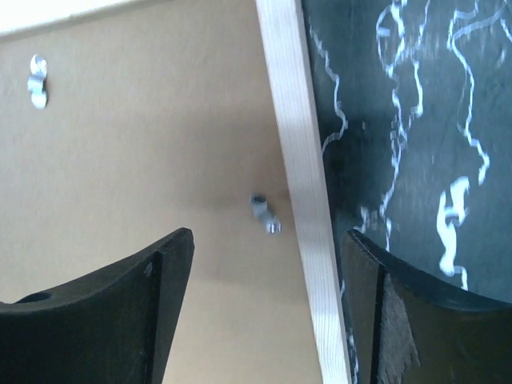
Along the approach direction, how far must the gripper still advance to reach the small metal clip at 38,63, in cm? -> 7.4 cm
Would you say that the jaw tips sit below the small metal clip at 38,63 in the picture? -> yes
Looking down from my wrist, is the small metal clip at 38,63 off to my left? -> yes
